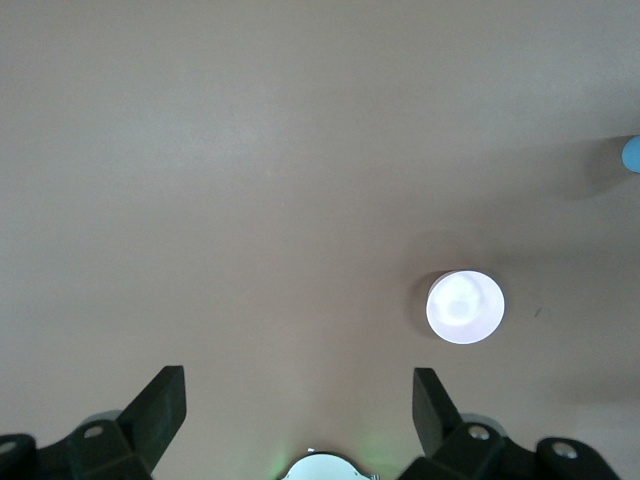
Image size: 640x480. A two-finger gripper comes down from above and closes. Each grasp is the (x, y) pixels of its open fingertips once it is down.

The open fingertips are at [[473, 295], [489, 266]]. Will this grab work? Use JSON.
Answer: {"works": true}

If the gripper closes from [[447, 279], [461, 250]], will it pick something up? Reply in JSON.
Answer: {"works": false, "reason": "finger_hits_object"}

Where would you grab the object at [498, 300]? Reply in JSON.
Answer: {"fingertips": [[476, 293], [497, 276]]}

